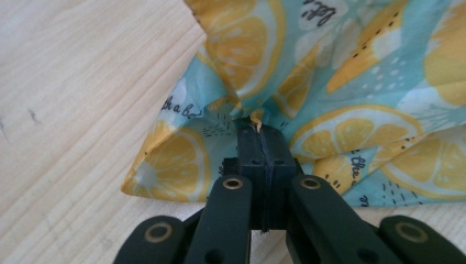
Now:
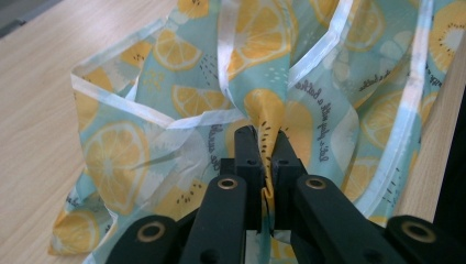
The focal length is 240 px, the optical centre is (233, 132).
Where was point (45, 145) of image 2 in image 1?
[98, 35]
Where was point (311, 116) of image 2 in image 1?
moved
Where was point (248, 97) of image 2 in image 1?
moved
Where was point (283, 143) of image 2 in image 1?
on the gripper
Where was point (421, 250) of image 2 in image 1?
on the gripper
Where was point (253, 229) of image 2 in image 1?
on the gripper
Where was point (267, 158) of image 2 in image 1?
moved
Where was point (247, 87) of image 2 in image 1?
moved
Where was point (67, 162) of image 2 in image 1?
[130, 63]
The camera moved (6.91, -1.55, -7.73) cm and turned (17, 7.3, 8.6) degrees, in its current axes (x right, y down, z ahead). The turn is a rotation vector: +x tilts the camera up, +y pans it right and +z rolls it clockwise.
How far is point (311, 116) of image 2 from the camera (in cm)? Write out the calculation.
Same point in image 1: it moved, so can't triangulate
Depth ≈ 12.1 cm
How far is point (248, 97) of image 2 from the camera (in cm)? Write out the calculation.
Same point in image 1: it moved, so can't triangulate
Depth ≈ 9.8 cm
